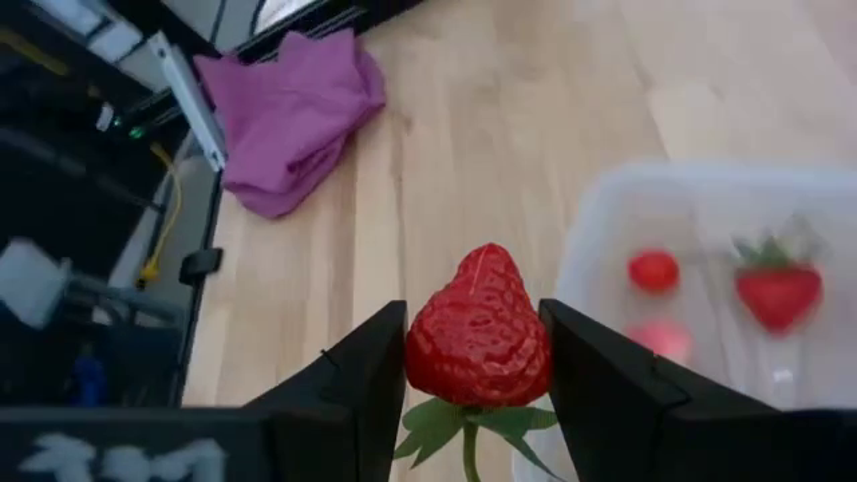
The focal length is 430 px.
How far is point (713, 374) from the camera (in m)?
0.211
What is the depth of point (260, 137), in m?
0.426
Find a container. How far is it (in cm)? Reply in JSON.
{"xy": [674, 208], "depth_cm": 25.0}
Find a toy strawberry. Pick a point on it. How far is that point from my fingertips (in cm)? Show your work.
Where the fingertips would meet: pixel (472, 317), depth ≈ 10.9 cm
Toy strawberry: pixel (477, 346), depth ≈ 8.2 cm
Forward = object depth - fingertip depth = 8.2 - 10.9 = -2.7 cm
Right of the fingertips ≈ -0.2 cm
Down from the fingertips ≈ 0.1 cm
Straight-line distance = √(forward² + right² + down²) = √((-2.7)² + (-0.2)² + 0.1²) = 2.7 cm
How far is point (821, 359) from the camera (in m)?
0.194
